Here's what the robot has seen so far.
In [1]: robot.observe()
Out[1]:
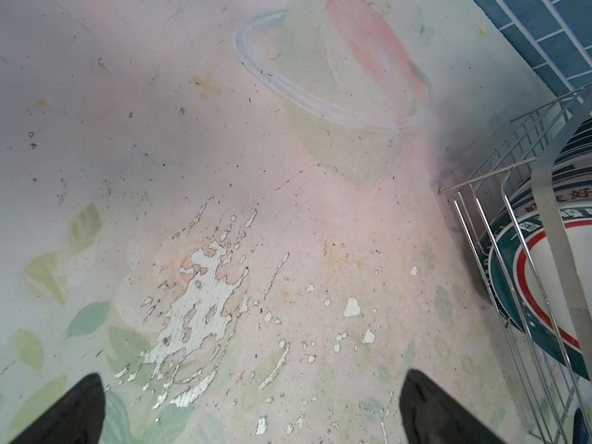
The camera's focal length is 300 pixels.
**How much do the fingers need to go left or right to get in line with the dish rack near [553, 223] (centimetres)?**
Roughly 26.3 cm right.

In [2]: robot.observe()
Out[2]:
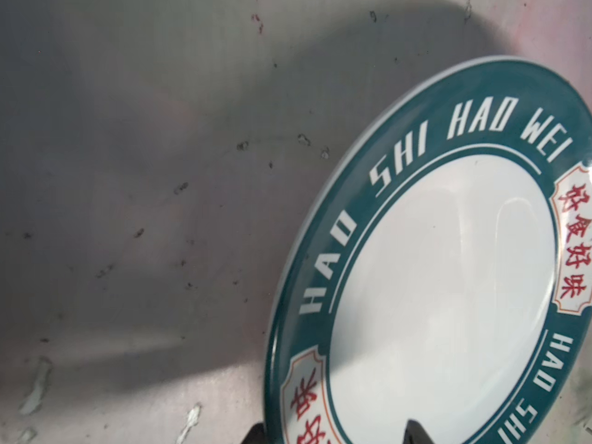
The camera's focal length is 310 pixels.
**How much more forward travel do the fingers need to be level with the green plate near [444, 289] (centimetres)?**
Roughly 5.5 cm.

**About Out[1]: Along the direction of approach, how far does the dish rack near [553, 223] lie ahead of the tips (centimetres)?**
Approximately 16.3 cm.

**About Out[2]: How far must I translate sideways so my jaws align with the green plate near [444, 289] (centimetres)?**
Estimate: 5.0 cm right.

